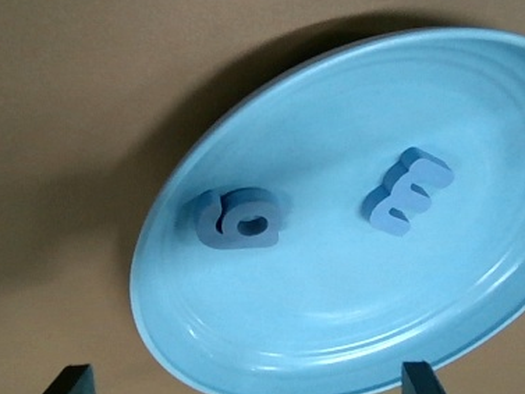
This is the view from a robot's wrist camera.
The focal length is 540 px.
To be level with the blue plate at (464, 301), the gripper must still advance 9.9 centimeters.
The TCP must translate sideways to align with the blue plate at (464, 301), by 10.0 centimeters to the right.
